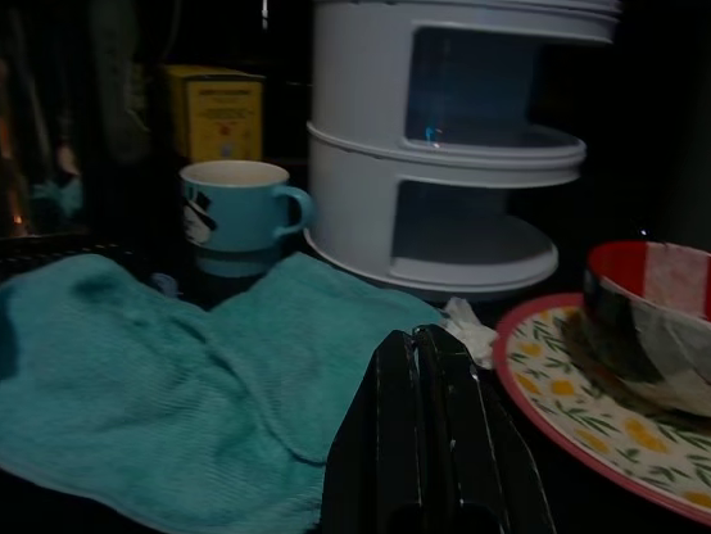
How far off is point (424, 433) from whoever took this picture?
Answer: 75 millimeters
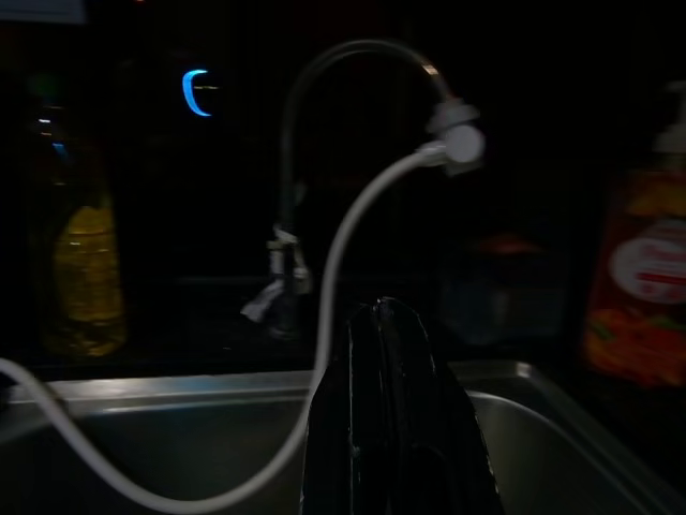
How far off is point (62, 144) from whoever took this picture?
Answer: 379 millimeters
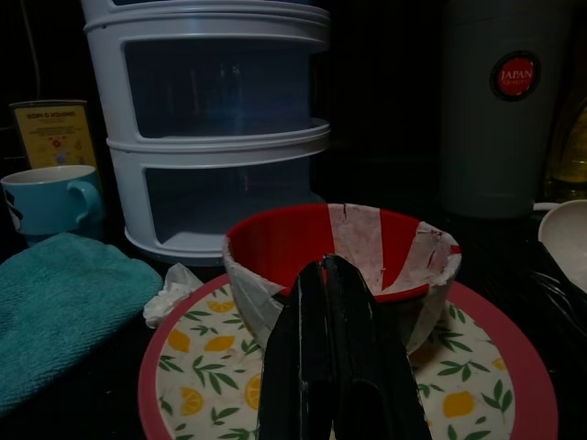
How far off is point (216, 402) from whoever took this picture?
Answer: 180 millimeters
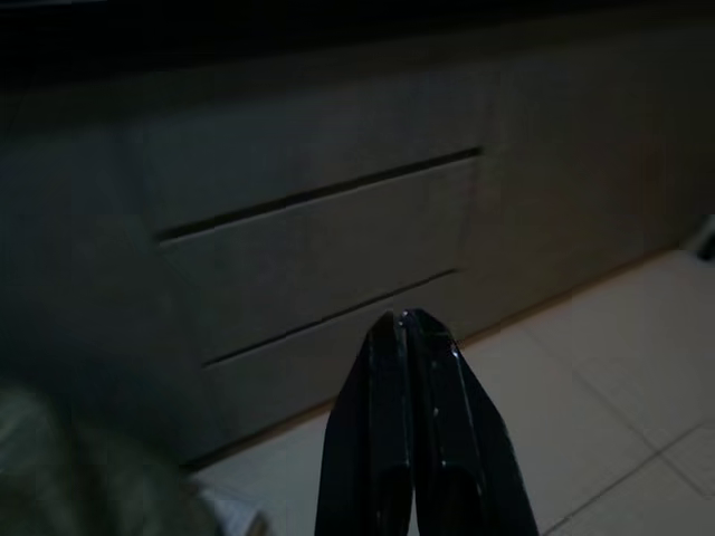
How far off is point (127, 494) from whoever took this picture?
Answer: 456 millimeters
